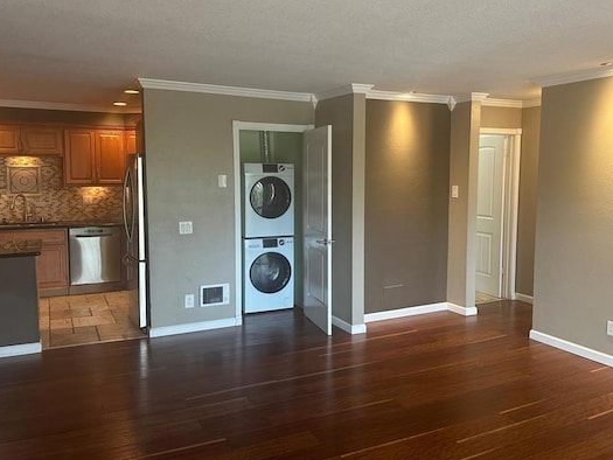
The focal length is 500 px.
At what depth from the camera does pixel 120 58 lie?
12.2 feet

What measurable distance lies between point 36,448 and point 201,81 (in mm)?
3133

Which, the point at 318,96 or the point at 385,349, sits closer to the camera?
the point at 385,349

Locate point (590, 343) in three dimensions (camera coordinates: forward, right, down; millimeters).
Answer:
(4152, 2389, 958)

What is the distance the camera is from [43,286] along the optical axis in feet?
21.3

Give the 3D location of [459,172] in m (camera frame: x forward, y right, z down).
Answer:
(5.42, 1.67, -0.63)

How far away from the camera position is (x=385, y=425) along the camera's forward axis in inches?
121

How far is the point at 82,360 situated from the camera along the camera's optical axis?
4276 mm

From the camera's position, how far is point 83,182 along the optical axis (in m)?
6.82

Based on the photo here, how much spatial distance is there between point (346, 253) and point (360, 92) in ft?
5.09

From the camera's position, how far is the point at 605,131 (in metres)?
3.90

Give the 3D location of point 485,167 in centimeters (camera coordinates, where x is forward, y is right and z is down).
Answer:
(637, 230, -80)

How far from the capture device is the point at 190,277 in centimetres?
498

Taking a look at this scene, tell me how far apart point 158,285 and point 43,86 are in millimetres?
2330

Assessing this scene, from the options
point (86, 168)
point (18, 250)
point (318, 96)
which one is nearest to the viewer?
point (18, 250)

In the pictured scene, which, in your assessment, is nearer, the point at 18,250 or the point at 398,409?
the point at 398,409

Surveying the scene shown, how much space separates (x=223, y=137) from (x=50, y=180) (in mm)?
3252

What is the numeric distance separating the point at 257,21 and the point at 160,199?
2.44 m

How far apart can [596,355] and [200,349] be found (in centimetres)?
337

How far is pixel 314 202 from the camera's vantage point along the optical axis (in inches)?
201

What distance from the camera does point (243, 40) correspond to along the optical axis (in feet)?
10.4

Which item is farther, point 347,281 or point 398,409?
point 347,281

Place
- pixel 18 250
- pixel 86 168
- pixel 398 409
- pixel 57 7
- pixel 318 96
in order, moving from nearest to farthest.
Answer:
pixel 57 7 → pixel 398 409 → pixel 18 250 → pixel 318 96 → pixel 86 168
